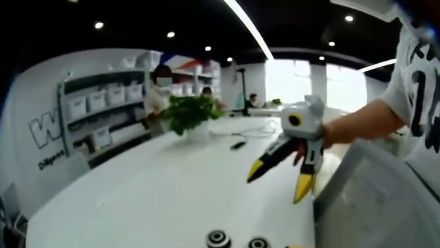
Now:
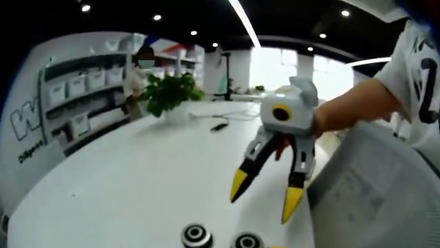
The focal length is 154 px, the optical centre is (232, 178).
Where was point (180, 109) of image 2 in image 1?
[201, 128]
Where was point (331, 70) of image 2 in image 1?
[343, 78]
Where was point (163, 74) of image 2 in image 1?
[181, 90]
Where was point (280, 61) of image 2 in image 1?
[294, 72]
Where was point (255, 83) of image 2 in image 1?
[271, 97]
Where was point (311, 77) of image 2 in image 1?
[324, 87]
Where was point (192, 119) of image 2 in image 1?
[212, 137]
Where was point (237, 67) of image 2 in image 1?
[252, 81]
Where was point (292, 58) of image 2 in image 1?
[305, 68]
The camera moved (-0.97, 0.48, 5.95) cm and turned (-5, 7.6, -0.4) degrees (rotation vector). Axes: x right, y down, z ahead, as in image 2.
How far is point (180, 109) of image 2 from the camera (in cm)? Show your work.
Match in image 1: (201, 128)
Lens distortion: too large to triangulate
Depth ≈ 72.0 cm
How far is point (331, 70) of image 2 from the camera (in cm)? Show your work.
Match in image 1: (343, 78)
Lens distortion: too large to triangulate
Depth ≈ 326.0 cm
